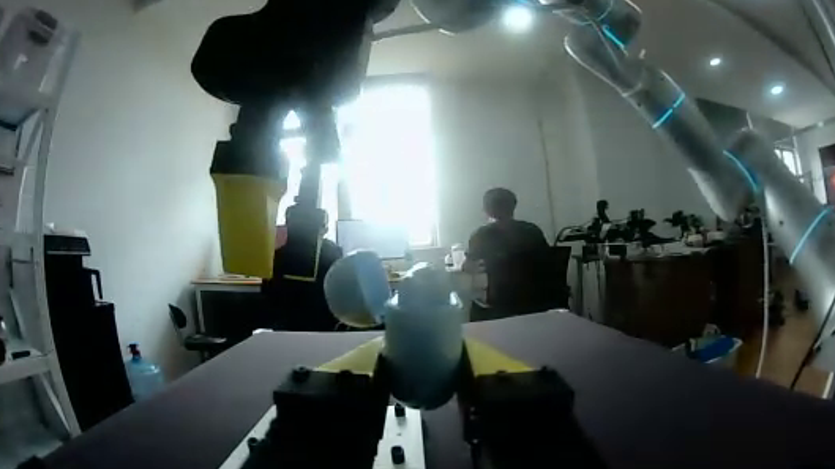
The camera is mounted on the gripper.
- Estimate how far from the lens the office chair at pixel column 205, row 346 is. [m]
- 1.471 metres.
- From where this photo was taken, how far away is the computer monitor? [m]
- 2.528 metres.
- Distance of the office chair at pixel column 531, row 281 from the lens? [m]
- 1.676 metres.
